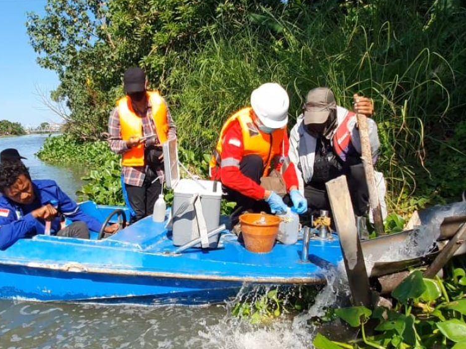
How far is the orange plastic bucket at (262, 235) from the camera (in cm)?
344.5
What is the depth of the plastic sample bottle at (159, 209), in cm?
422.3
